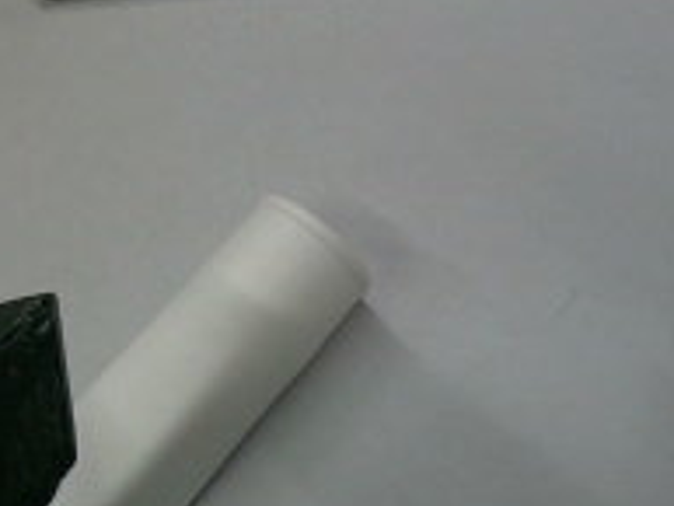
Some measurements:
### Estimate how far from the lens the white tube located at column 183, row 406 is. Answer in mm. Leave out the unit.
115

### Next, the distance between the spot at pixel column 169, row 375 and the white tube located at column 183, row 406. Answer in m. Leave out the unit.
0.005

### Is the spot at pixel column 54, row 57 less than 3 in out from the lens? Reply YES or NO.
NO

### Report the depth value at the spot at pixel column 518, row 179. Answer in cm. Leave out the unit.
14.5

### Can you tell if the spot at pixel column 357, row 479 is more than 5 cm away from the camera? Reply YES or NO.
YES

